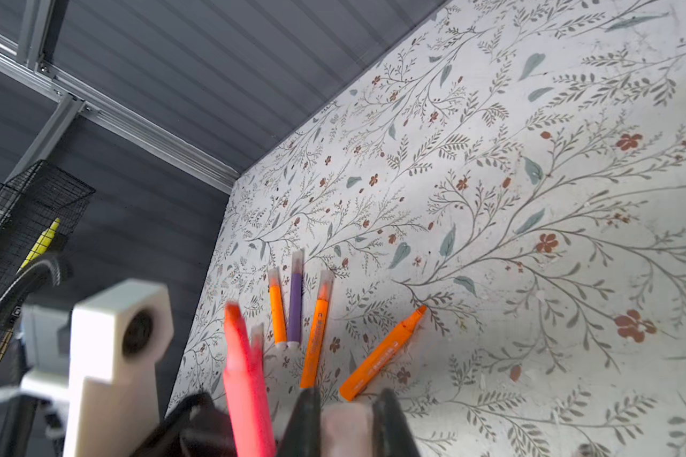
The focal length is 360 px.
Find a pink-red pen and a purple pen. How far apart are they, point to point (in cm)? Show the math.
Pink-red pen: pixel (245, 374), depth ≈ 13.9 cm
Purple pen: pixel (295, 320), depth ≈ 47.2 cm
Offset in the image plane ≈ 8.7 cm
Depth offset = 47.2 − 13.9 = 33.3 cm
Total distance = √(offset in the image plane² + depth offset²) = √(8.7² + 33.3²) = 34.4 cm
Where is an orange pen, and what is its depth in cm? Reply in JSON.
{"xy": [391, 344], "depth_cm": 33.6}
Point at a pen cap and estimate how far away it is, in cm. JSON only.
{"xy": [327, 273], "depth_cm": 45.8}
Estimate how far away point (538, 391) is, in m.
0.24
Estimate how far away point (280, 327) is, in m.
0.49
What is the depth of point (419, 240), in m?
0.38
